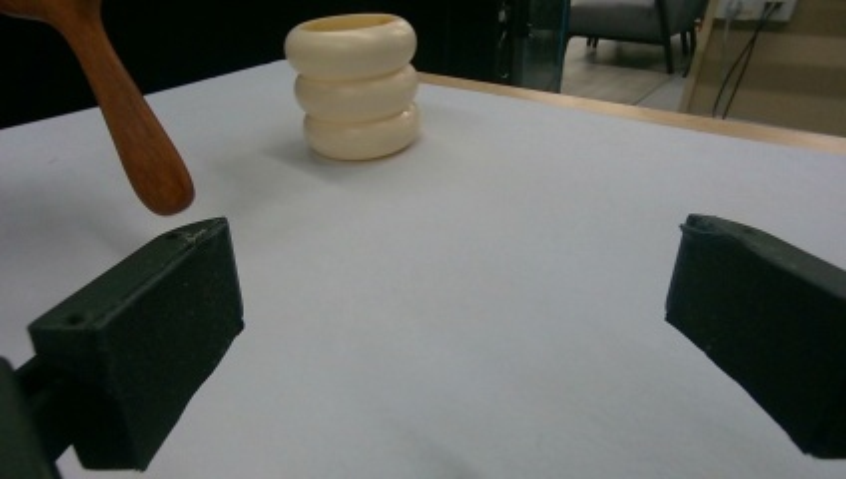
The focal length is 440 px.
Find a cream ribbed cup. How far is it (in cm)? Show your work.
Position in the image: (356, 84)
Edges: (293, 90), (417, 84)
Span in pixels = sqrt((417 - 293)^2 + (90 - 84)^2) = 124 px
Physical span: about 9.8 cm
Distance from the camera = focal length * physical span / span in pixels = 440 * 9.8 / 124 = 34.8 cm
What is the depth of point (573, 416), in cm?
16.3
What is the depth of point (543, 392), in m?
0.172
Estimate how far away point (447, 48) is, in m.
1.469
